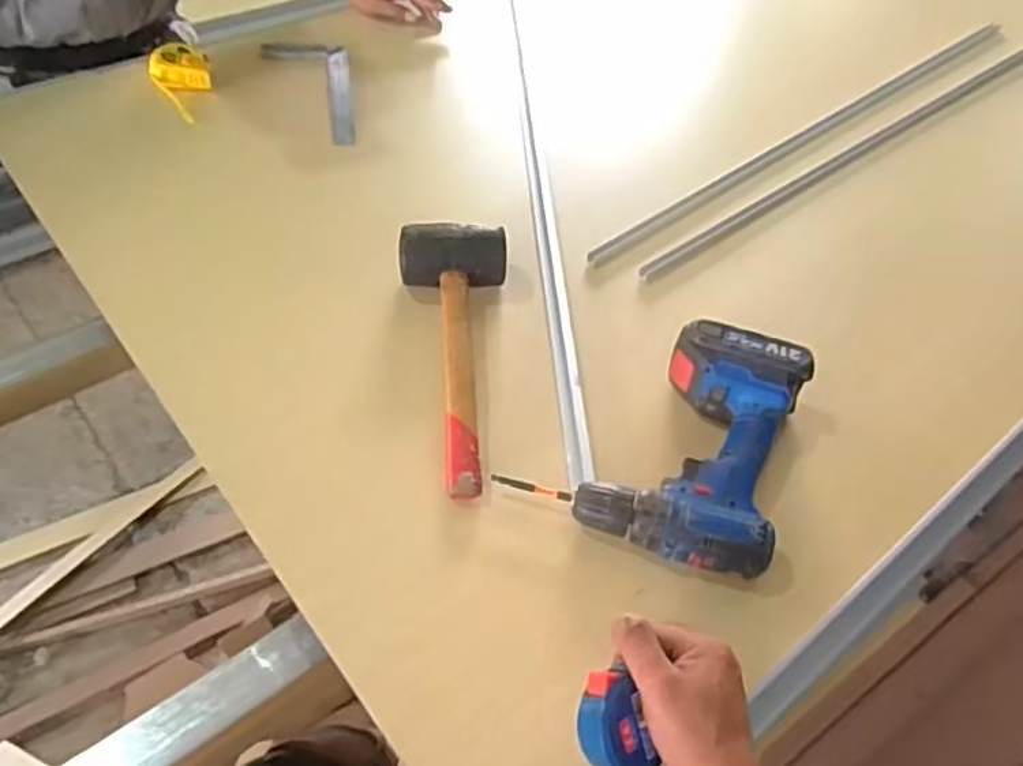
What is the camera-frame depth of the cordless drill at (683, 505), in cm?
67.3
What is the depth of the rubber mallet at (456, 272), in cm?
72.8
